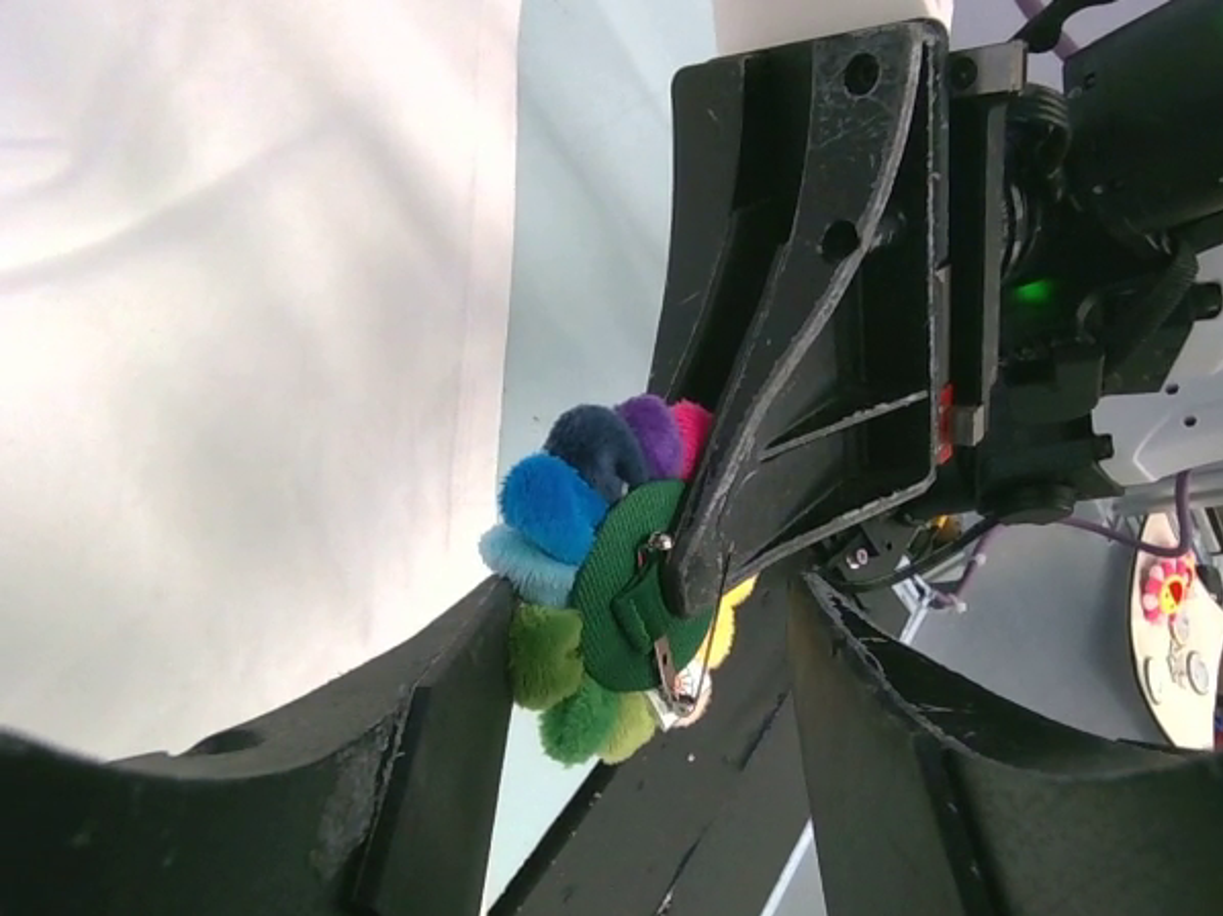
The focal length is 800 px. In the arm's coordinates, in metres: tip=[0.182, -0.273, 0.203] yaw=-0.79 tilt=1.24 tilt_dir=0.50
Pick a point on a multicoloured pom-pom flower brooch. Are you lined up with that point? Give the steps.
Multicoloured pom-pom flower brooch: at (610, 669)
Where the gripper would land if lowered vertically: (638, 594)
Offset right in the picture ≈ -0.002 m
Offset up in the picture ≈ -0.013 m
Picture right, in the arm's axes = (cos(yaw), sin(yaw)) = (cos(-0.79), sin(-0.79)) = (0.704, -0.710)
Picture up, in the arm's axes = (-sin(yaw), cos(yaw)) = (0.710, 0.704)
Move = offset right · picture right + offset up · picture up = -0.002 · (0.704, -0.710) + (-0.013) · (0.710, 0.704) = (-0.011, -0.008) m
Goal = tip + move = (0.182, -0.273) + (-0.011, -0.008) = (0.171, -0.281) m
Length of the move = √((-0.011)² + (-0.008)²) = 0.014 m
Lined up (within 0.02 m)? 0.014 < 0.02, so yes
